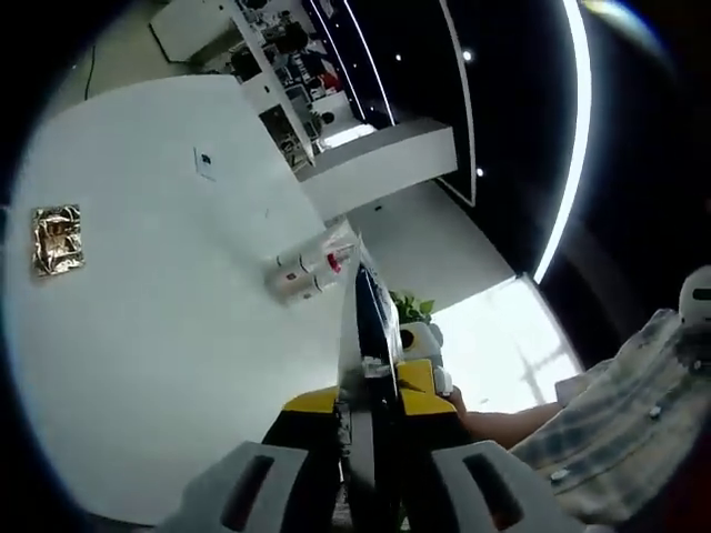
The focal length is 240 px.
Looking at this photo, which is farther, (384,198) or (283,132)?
(384,198)

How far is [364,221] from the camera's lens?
3621 mm

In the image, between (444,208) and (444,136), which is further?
(444,208)

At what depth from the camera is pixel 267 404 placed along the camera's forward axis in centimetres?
26.2

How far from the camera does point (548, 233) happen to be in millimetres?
2051

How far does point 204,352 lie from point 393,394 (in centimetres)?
22.1

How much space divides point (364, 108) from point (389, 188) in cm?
386.2

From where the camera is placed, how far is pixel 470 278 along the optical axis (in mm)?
2733

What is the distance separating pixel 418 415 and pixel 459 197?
3929 millimetres

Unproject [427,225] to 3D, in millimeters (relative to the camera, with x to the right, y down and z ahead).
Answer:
(891, -805, 3288)

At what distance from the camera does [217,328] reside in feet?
0.792

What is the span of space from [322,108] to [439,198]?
4.328m

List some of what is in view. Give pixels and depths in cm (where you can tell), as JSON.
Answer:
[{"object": "green plant", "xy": [408, 304], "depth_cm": 126.3}, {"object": "gold foil sachet", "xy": [56, 240]}]

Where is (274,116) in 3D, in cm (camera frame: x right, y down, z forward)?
(-121.0, -219.3, 237.9)

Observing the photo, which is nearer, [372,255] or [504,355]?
[504,355]

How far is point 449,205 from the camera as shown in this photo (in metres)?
3.387

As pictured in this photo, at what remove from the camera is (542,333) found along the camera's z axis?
2.114m

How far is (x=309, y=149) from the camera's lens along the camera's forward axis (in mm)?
2272
